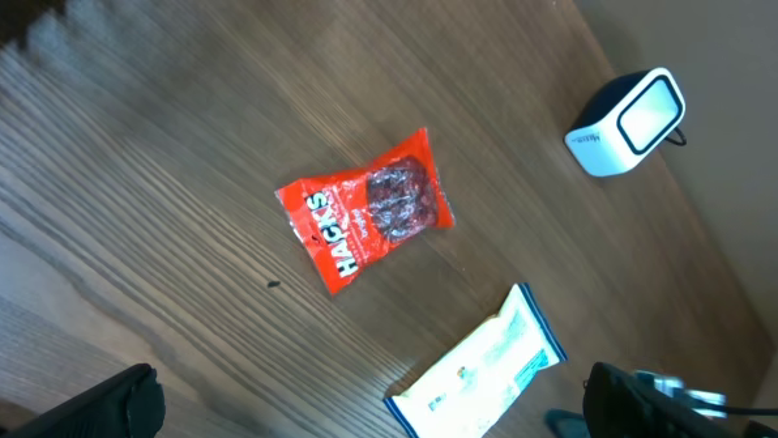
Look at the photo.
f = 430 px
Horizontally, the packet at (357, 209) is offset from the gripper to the left.
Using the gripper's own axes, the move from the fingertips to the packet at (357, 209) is 1.7 cm to the left, 8.5 cm down and 30.8 cm forward.
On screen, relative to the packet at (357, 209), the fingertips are lower.
